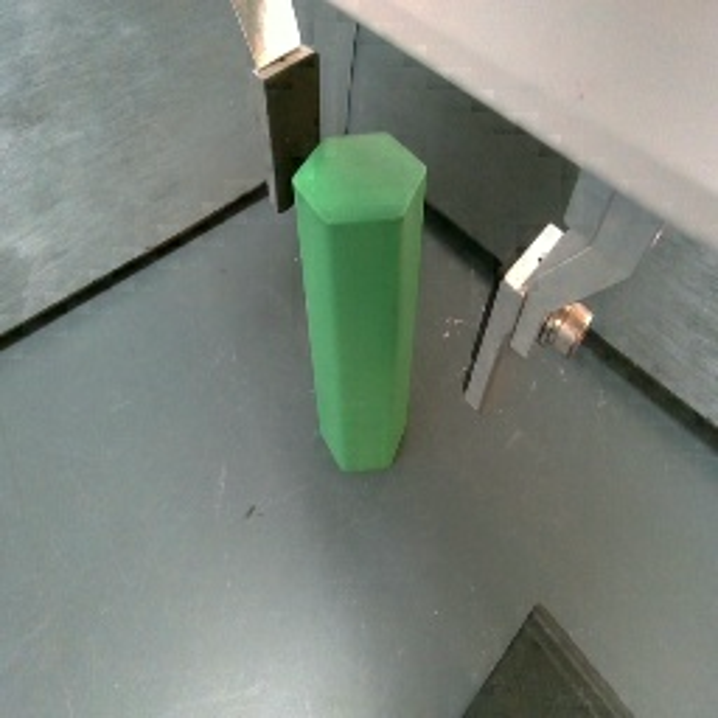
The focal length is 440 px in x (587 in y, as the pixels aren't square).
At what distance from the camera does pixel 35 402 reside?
0.724 feet

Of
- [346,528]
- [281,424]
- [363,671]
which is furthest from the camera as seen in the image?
[281,424]

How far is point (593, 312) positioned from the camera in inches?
8.63

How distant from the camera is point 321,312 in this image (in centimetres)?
14.8

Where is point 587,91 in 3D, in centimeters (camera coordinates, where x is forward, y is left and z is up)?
(6.3, -3.4, 2.9)

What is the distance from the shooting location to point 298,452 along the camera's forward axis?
0.659 feet

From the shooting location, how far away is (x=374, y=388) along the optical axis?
6.40 inches

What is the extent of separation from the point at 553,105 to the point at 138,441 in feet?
0.658

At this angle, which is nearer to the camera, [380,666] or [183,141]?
[380,666]

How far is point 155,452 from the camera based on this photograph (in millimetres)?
204

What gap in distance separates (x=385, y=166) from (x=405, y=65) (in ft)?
0.617

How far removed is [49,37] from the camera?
24.1 cm

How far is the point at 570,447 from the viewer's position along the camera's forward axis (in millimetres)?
197

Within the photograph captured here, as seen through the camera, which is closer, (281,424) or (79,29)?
(281,424)

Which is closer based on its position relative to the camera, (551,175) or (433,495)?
(433,495)

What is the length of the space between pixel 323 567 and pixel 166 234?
18.8 cm

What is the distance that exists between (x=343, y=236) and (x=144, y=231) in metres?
0.192

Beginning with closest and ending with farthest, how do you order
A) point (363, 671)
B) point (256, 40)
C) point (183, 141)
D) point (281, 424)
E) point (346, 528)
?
1. point (256, 40)
2. point (363, 671)
3. point (346, 528)
4. point (281, 424)
5. point (183, 141)

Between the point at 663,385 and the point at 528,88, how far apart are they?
0.179 m

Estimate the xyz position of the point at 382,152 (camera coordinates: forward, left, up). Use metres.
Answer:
(0.138, -0.010, 0.049)

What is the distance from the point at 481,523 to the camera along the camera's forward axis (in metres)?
0.181

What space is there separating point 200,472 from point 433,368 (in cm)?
11.8

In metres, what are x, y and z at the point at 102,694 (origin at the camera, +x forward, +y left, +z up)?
(0.154, 0.088, -0.088)
